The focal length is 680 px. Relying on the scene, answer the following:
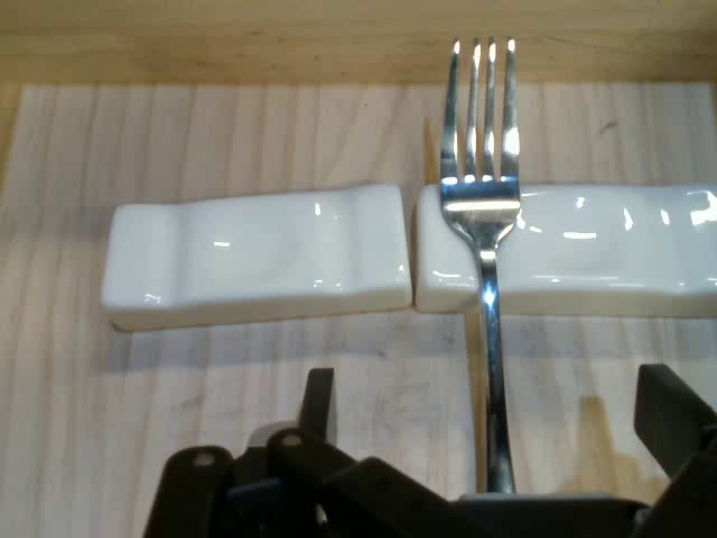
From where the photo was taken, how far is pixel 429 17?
0.770 ft

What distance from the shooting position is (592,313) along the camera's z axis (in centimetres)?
23.4

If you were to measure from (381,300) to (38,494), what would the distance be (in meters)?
0.132

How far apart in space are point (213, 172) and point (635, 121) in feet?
0.533

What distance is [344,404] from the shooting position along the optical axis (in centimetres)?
23.2

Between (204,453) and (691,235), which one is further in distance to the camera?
(691,235)

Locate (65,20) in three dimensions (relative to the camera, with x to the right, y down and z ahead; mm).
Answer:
(-104, -88, 242)

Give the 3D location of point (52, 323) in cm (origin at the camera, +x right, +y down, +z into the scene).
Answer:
(-11.1, 2.0, 24.8)

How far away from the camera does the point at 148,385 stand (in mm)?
238

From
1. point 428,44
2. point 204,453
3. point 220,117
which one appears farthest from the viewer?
point 220,117

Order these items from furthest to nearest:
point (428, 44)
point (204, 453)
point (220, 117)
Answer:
point (220, 117), point (428, 44), point (204, 453)

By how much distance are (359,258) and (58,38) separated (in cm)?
13.9

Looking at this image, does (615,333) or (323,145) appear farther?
(323,145)

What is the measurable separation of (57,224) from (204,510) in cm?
18.6

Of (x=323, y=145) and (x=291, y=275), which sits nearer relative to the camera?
(x=291, y=275)

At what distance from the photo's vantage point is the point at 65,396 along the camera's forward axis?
0.783 feet

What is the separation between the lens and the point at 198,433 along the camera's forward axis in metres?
0.232

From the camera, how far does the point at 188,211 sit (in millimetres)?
240

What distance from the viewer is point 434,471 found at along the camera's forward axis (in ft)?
0.734

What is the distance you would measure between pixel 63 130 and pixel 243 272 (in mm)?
108

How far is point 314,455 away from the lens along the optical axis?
121 mm

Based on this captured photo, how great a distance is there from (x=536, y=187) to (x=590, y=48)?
5.8 cm

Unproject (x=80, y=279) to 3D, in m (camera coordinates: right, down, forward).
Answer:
(-0.103, 0.004, 0.253)
